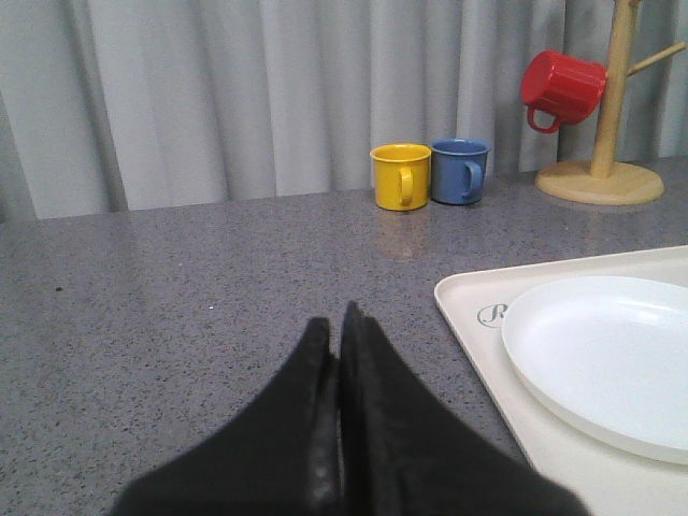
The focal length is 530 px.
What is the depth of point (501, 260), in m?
0.527
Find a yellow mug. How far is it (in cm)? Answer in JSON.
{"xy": [400, 177], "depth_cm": 63.4}
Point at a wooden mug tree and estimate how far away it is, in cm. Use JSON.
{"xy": [604, 141], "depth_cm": 67.2}
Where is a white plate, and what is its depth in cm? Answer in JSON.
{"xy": [613, 360], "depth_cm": 37.3}
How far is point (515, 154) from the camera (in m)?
0.782
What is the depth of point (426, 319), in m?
0.437
